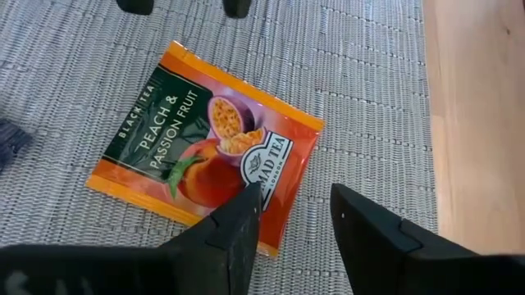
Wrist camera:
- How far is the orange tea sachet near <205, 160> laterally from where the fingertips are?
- left by 4 cm
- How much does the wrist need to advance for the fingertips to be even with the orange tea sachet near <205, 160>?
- approximately 1 cm
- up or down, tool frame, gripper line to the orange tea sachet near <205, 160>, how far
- up by 1 cm
